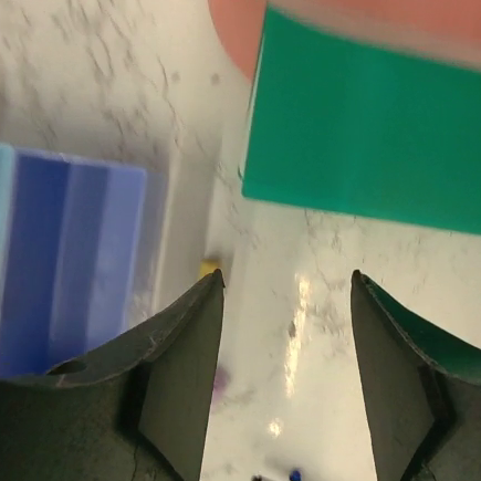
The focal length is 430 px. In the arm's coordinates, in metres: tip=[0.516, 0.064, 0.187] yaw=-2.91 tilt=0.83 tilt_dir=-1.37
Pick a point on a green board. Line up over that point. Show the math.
Green board: pixel (365, 129)
Spot straight below the gripper: (278, 244)
Offset right in the picture ≈ 0.056 m
Offset up in the picture ≈ 0.077 m
Picture right, in the arm's axes = (cos(yaw), sin(yaw)) = (cos(-2.91), sin(-2.91)) = (-0.973, -0.230)
Picture up, in the arm's axes = (-sin(yaw), cos(yaw)) = (0.230, -0.973)
Move = offset right × picture right + offset up × picture up = 0.056 × (-0.973, -0.230) + 0.077 × (0.230, -0.973) = (-0.037, -0.088) m
Goal = tip + move = (0.516, 0.064) + (-0.037, -0.088) = (0.479, -0.024) m
Length of the move = √((-0.037)² + (-0.088)²) = 0.095 m
Already lined up (within 0.02 m)? 0.095 ≥ 0.02, so no
